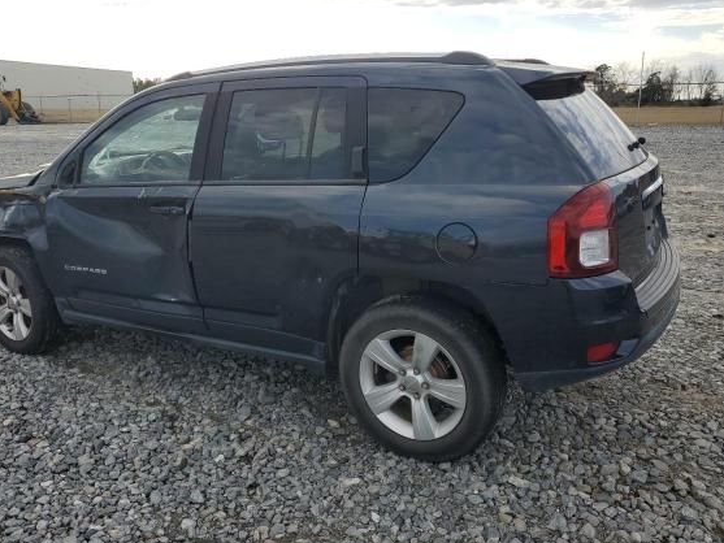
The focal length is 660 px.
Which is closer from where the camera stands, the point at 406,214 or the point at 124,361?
the point at 406,214

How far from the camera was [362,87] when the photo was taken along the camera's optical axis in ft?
10.4

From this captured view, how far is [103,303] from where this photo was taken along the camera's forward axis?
13.0ft

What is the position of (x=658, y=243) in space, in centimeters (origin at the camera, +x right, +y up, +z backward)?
(150, 14, -340)

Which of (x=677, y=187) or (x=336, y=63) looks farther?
(x=677, y=187)

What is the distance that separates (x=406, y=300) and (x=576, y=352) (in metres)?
0.76

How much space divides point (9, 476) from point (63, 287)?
1.35 meters

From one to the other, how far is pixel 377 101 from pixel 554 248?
3.56 feet

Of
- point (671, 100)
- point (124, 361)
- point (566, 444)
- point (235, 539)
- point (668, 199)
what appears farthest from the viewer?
point (671, 100)

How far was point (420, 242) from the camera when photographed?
289 cm

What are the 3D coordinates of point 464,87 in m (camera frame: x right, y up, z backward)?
(0.46, 0.82, -2.96)

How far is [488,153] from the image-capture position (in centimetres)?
287

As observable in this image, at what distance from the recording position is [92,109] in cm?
5344

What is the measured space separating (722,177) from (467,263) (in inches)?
421

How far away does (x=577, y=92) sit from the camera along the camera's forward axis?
10.7 feet

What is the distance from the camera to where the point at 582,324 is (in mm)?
2743

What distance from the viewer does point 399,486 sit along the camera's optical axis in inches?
118

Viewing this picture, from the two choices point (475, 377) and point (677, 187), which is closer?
point (475, 377)

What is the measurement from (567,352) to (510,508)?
699 mm

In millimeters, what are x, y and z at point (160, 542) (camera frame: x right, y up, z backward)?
(-796, -1070, -2629)

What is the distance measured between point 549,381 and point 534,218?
724mm

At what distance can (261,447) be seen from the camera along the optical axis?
10.8 ft

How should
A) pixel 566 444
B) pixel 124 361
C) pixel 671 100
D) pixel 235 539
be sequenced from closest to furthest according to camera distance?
1. pixel 235 539
2. pixel 566 444
3. pixel 124 361
4. pixel 671 100
